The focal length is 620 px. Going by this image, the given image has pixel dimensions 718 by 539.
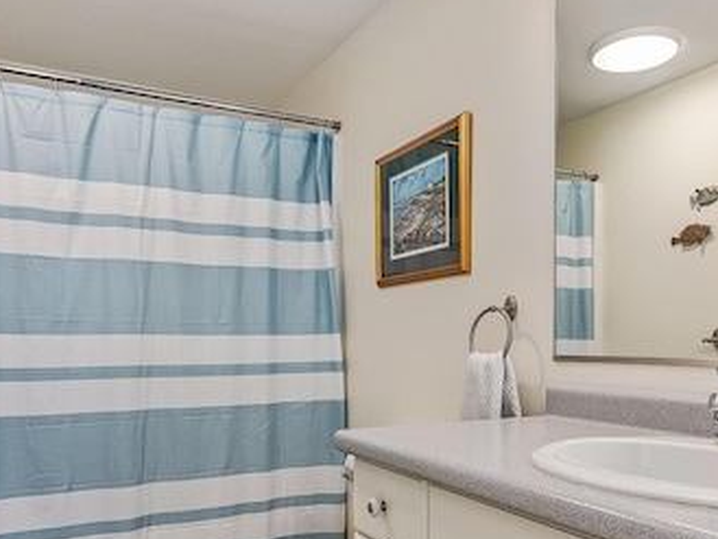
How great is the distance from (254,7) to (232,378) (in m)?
1.33

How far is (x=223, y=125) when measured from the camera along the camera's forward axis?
7.86 ft

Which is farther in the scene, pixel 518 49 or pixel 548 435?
pixel 518 49

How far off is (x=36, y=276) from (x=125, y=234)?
307mm

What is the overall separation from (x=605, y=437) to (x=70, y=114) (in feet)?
6.43

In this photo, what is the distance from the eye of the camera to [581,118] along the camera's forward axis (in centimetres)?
143

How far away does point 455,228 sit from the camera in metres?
1.80

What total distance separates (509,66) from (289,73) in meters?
1.49

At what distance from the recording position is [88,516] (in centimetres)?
204

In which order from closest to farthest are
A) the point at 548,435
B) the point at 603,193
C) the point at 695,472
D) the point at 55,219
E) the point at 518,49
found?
1. the point at 695,472
2. the point at 548,435
3. the point at 603,193
4. the point at 518,49
5. the point at 55,219

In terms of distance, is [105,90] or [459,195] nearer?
[459,195]

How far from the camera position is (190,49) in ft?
8.86

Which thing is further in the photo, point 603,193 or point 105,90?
point 105,90

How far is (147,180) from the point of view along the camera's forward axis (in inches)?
88.9

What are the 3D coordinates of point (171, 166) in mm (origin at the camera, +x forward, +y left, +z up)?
(2303, 658, 350)

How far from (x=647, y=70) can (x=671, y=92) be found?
0.31 ft

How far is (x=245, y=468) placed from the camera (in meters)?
2.25

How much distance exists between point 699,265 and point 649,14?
0.55 metres

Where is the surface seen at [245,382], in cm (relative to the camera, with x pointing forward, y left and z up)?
(229, 41, -43)

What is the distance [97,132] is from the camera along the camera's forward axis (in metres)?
2.22

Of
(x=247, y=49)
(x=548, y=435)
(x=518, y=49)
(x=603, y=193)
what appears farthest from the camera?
(x=247, y=49)

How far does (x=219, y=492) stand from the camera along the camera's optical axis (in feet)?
7.23

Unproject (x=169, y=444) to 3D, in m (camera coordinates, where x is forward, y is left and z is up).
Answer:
(2.17, 0.66, -0.62)
